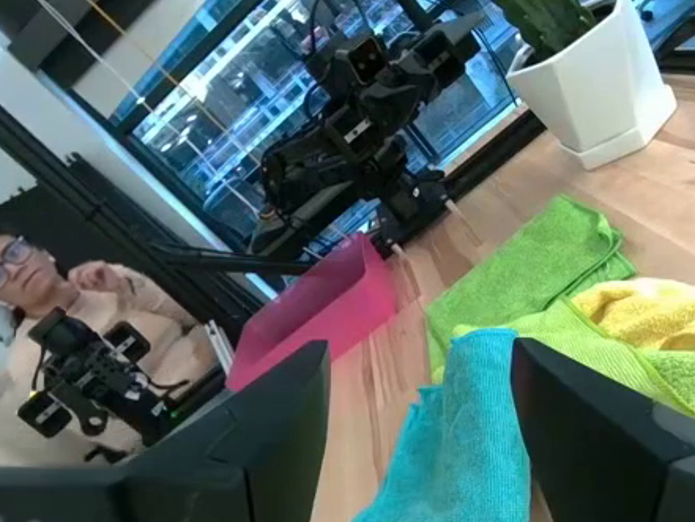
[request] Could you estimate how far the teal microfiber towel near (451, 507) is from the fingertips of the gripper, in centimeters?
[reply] 26 centimeters
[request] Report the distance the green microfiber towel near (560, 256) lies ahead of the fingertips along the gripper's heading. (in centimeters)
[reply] 34 centimeters
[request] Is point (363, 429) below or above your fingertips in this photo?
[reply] below
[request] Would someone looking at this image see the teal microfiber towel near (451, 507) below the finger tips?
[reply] yes
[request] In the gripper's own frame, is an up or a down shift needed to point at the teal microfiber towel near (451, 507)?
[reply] down
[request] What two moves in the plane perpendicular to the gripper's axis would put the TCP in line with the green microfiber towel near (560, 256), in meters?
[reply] 0.15 meters to the right and 0.09 meters down
